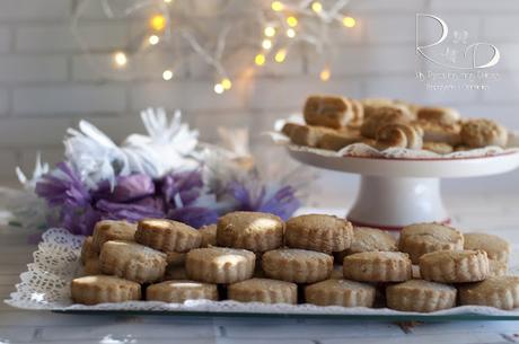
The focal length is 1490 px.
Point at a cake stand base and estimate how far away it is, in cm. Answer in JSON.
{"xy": [397, 202], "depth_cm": 142.4}
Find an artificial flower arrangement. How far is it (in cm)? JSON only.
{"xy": [154, 178], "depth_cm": 143.1}
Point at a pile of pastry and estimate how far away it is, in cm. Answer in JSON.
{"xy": [390, 125], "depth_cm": 138.9}
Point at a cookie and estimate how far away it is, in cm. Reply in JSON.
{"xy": [181, 291], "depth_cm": 115.1}
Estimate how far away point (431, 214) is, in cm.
143.3
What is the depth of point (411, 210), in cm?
142.4
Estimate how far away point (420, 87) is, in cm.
164.4
